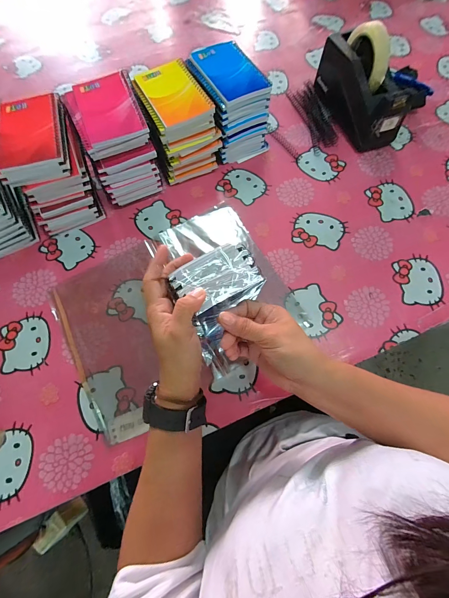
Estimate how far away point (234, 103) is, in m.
0.423
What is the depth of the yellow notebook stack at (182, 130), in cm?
46.0
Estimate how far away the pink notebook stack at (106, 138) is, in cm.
43.6
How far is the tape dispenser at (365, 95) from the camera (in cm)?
48.3
